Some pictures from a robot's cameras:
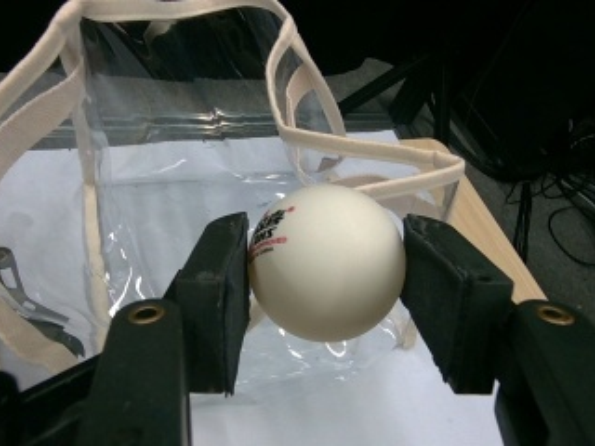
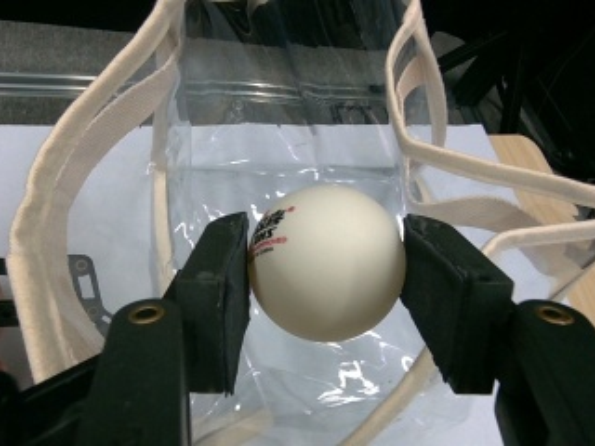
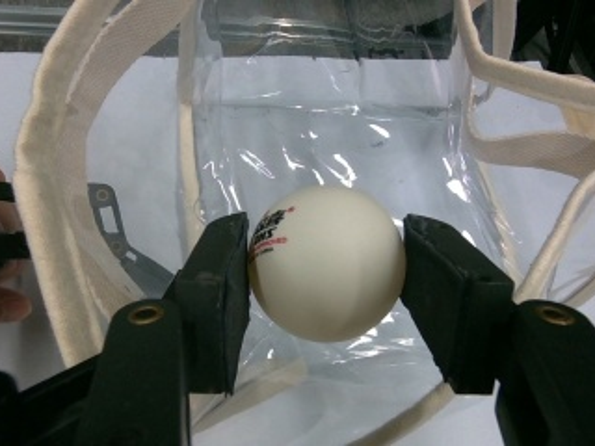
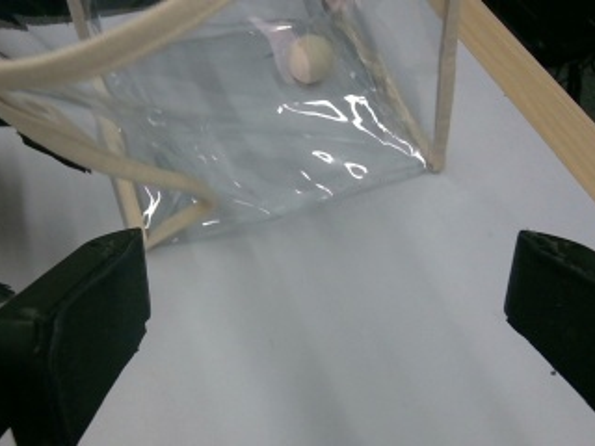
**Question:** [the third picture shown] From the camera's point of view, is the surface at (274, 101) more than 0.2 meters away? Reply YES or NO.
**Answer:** YES.

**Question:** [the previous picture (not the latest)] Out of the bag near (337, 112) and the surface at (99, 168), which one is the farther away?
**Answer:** The more distant is the bag near (337, 112).

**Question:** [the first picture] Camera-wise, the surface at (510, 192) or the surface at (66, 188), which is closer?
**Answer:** That's the surface at (66, 188).

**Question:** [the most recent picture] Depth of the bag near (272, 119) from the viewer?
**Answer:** The camera is 0.34 meters from the bag near (272, 119).

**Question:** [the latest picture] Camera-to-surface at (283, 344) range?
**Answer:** Approximately 0.26 meters.

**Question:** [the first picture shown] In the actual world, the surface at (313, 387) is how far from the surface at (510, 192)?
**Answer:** It comes to 1.47 meters.

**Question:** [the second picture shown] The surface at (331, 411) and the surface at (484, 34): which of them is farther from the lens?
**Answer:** The surface at (484, 34) is further.

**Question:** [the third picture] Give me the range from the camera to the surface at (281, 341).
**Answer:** The camera is 0.26 meters from the surface at (281, 341).

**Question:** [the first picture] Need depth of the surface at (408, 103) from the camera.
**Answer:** The surface at (408, 103) sits about 1.50 meters away.

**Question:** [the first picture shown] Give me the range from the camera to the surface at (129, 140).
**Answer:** Looks like 0.39 meters.

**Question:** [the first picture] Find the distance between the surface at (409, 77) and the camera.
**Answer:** 1.43 meters or so.

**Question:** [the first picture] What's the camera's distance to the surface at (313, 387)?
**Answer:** The camera is 0.32 meters from the surface at (313, 387).

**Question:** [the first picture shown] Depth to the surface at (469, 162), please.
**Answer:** Around 1.55 meters.

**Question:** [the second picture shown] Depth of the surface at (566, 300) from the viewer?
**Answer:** Roughly 0.39 meters.

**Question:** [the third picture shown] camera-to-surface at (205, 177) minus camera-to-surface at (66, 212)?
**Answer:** Close to 0.19 meters.

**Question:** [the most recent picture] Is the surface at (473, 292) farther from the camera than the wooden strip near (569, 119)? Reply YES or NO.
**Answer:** NO.

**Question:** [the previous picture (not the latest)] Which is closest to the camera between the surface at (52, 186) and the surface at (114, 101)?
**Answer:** The surface at (52, 186) is in front.

